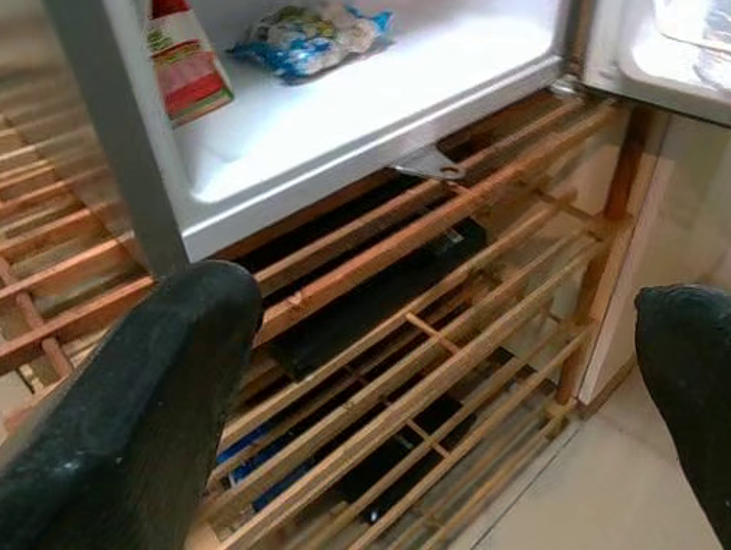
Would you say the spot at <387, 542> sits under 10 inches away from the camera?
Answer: no
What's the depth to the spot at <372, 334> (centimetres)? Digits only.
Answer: 49.5
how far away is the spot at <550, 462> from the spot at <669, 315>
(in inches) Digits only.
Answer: 36.7
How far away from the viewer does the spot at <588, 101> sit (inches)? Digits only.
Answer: 19.6
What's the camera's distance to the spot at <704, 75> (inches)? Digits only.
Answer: 15.0
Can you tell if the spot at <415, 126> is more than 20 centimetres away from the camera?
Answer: yes
